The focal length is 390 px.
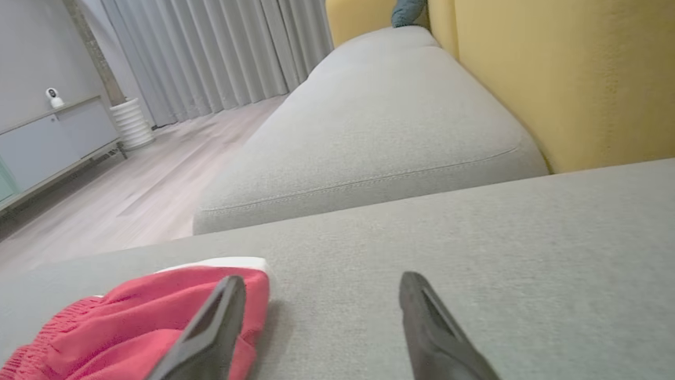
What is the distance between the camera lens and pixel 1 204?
1.996 m

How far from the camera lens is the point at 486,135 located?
22.74 inches

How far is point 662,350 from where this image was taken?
0.546 ft

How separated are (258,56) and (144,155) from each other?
141.6 centimetres

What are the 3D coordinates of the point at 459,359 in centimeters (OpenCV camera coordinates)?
(2.5, 3.4, 7.5)

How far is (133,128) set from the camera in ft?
10.662

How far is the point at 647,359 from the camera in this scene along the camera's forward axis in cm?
16.4

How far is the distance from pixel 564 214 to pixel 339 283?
0.170m

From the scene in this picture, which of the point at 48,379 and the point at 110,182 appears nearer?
the point at 48,379

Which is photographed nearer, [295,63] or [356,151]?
[356,151]

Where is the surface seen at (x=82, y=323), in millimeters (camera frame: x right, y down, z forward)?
(-138, 71, 193)

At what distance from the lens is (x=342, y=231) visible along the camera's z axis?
34.6 cm

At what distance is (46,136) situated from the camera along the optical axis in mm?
2367

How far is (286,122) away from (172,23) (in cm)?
337.4

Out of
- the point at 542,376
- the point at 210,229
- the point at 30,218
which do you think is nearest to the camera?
the point at 542,376

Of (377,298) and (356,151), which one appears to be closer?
(377,298)

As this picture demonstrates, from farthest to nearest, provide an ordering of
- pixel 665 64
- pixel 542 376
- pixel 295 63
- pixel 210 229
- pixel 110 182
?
pixel 295 63 > pixel 110 182 > pixel 210 229 > pixel 665 64 > pixel 542 376

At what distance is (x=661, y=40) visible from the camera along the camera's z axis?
0.407 meters

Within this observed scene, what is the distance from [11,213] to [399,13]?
2609 mm

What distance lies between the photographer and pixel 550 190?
1.110 feet

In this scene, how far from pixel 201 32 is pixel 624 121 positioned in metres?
3.804

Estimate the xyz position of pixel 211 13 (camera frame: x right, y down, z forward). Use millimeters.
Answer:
(-1108, -1526, 3597)

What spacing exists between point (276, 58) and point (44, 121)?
1.978 metres
